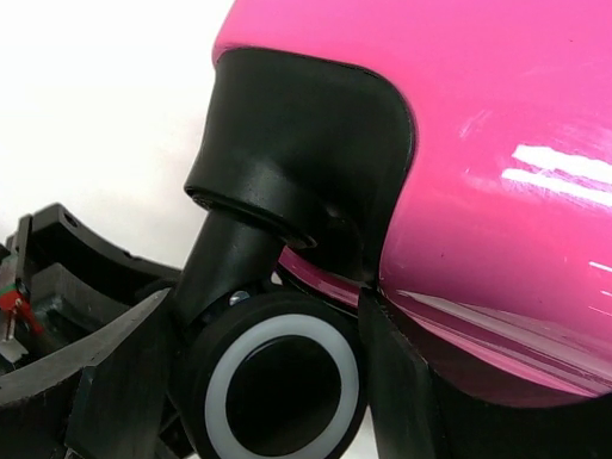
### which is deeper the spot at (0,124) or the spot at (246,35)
the spot at (0,124)

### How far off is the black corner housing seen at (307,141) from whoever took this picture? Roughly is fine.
12 centimeters

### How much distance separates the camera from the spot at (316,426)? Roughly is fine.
13 centimeters

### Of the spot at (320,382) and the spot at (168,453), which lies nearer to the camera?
the spot at (320,382)

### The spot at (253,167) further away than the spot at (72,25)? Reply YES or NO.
NO

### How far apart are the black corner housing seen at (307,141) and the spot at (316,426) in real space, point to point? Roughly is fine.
8 centimeters

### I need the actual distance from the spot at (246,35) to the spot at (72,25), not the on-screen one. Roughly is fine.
43 centimeters

